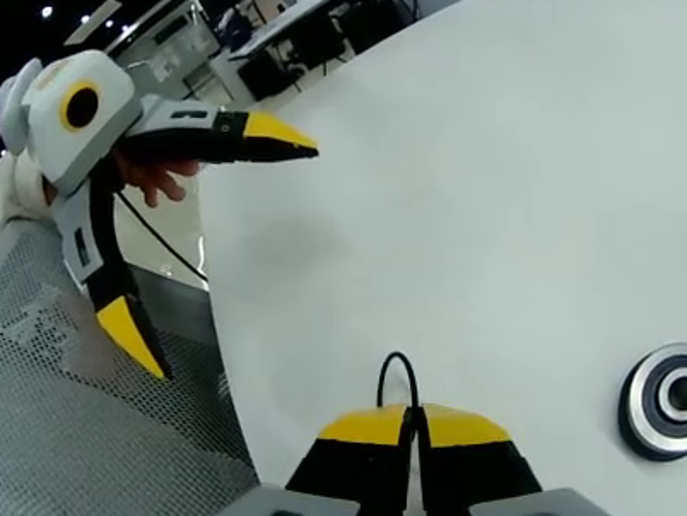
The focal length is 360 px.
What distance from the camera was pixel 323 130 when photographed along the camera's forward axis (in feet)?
1.240

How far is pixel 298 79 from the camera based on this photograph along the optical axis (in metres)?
3.603

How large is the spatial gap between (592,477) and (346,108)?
402mm

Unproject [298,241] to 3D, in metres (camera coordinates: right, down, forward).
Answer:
(-0.034, -0.012, 0.272)

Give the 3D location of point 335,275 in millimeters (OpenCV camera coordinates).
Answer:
(-5, 11, 228)

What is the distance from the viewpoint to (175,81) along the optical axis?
15.749 feet

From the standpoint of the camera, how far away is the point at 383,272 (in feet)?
0.685

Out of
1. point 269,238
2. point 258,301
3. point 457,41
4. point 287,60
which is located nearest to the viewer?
point 258,301

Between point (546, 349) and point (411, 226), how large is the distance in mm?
114

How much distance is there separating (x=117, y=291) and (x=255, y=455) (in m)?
0.113

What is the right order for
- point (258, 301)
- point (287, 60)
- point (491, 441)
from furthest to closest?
point (287, 60) > point (258, 301) > point (491, 441)

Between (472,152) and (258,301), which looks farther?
(258,301)

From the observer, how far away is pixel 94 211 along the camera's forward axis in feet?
0.585

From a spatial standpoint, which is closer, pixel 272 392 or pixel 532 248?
pixel 532 248

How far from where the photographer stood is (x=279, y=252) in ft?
0.909

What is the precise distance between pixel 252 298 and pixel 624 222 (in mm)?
243

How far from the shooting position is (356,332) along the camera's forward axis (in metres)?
0.192

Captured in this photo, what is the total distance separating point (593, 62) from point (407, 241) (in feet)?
0.789

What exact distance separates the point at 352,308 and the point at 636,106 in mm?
240

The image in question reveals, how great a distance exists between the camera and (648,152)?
0.151 metres

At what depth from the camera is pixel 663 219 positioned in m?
0.127

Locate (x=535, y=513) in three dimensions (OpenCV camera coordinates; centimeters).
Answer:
(3.0, 4.6, 4.5)

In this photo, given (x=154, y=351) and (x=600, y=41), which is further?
(x=600, y=41)
